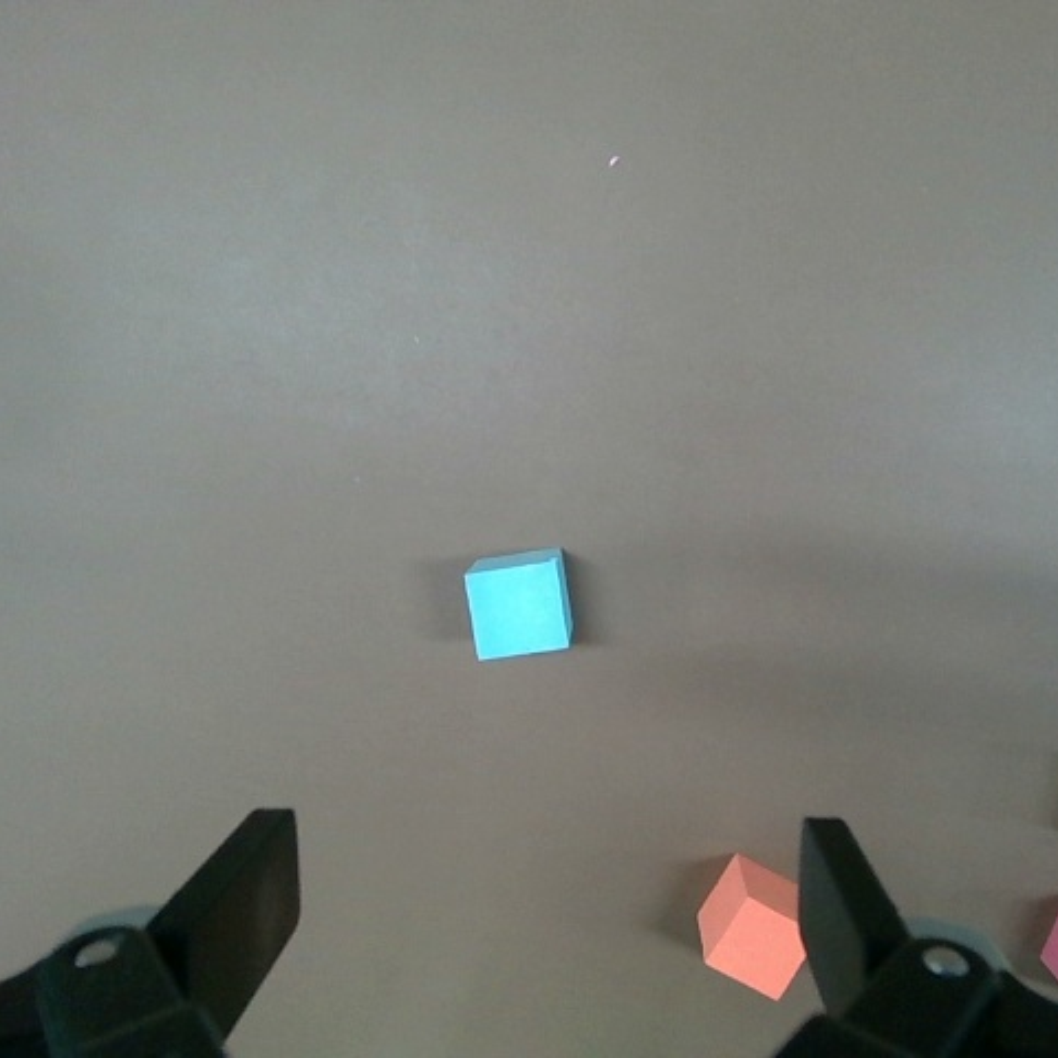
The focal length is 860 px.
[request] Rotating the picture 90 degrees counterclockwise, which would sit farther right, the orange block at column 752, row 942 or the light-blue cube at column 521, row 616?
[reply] the orange block
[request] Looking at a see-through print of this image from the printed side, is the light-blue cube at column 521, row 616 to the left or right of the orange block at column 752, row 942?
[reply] left
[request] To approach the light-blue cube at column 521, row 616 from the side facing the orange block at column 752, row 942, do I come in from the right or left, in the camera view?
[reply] right
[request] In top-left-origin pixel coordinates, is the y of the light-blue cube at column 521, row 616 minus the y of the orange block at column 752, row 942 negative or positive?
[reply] negative
